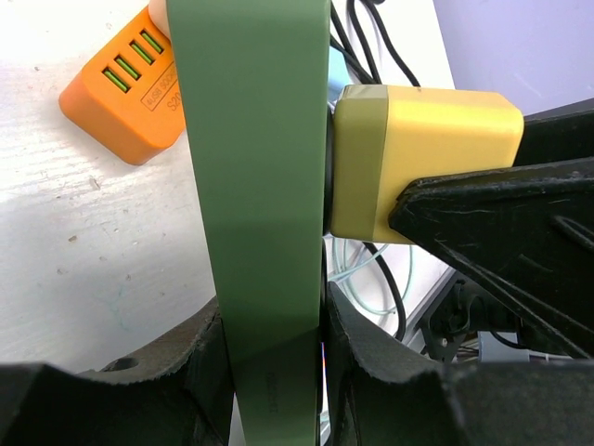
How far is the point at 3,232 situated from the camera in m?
0.150

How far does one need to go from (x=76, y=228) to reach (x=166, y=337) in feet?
0.369

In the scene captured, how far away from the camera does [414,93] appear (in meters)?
0.091

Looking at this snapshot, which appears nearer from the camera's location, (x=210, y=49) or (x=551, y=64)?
(x=210, y=49)

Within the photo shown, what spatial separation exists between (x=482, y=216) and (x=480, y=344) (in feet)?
1.387

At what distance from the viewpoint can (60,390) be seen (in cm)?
3.7

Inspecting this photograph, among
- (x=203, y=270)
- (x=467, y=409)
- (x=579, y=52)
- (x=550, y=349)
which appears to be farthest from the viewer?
(x=579, y=52)

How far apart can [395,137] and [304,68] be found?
3.0 centimetres

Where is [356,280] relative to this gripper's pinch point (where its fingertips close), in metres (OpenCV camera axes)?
(0.057, 0.024, 0.178)

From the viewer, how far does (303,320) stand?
10.3cm

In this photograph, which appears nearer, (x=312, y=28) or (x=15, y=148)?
(x=312, y=28)

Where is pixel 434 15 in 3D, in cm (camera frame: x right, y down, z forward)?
(21.4, -34.1, 57.9)

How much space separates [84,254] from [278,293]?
0.122 metres

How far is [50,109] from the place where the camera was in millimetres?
168

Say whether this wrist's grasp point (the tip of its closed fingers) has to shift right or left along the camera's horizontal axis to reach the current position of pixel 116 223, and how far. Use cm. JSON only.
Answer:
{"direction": "left", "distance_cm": 8.7}

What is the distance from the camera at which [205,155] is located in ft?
0.246

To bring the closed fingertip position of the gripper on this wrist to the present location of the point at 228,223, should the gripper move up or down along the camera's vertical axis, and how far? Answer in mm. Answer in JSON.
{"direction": "up", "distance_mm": 25}

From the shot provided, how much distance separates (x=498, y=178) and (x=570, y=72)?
627 mm

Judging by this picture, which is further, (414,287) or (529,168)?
(414,287)

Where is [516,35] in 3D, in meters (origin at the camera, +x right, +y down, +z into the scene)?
(0.340, -0.303, 0.570)

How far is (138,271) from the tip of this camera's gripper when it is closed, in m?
0.087

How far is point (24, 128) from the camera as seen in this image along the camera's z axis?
0.524ft

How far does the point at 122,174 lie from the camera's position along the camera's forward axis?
18.8 centimetres

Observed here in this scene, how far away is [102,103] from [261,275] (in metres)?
0.120

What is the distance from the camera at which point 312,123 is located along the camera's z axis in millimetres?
73

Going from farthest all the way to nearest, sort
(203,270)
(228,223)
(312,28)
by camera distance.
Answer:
(203,270) > (228,223) > (312,28)

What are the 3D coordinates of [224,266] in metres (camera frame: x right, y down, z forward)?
(-0.020, 0.010, 0.091)
